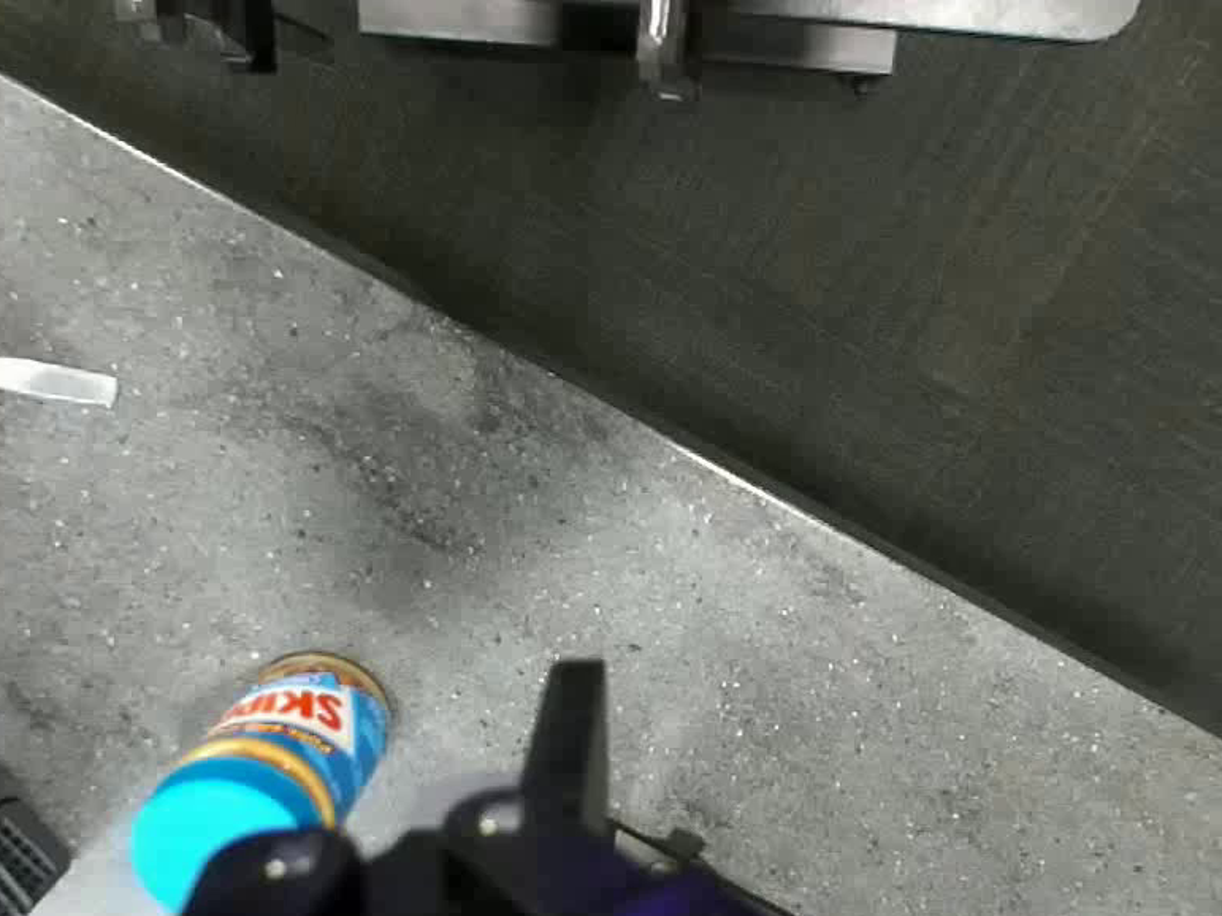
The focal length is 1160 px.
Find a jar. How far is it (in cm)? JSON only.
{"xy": [311, 720], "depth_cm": 51.7}
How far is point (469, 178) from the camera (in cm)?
143.7
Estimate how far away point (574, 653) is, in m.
0.581
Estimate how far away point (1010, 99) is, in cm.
139.4
